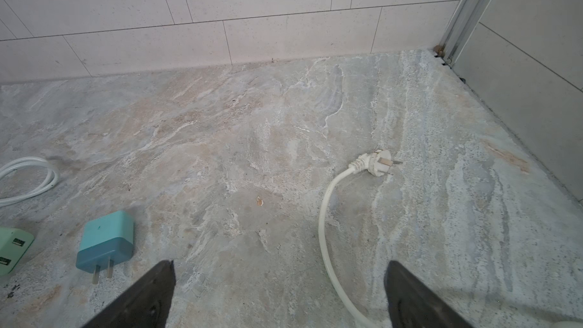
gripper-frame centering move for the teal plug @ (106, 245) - Left by 16 cm / down by 9 cm.
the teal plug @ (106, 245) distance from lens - 21 cm.
